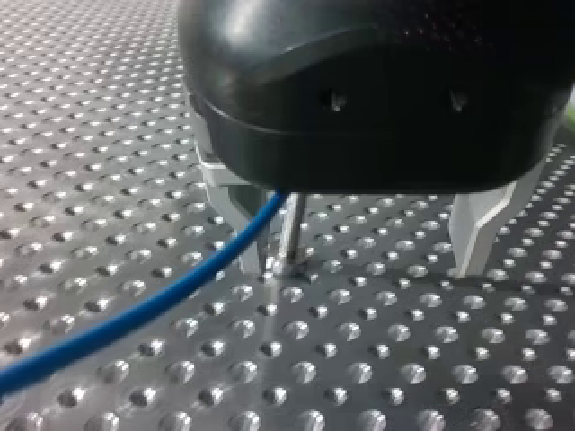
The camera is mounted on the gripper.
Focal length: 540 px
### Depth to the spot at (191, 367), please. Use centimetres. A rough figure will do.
18 centimetres from the camera.

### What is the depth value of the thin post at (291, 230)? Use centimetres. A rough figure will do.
The depth is 22 centimetres.

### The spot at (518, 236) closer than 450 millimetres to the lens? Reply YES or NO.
YES

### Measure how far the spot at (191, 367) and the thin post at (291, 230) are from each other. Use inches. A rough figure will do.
I'd say 3 inches.

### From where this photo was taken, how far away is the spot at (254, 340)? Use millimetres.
Somewhere near 192 millimetres.

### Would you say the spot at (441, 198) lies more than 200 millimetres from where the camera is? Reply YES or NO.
YES

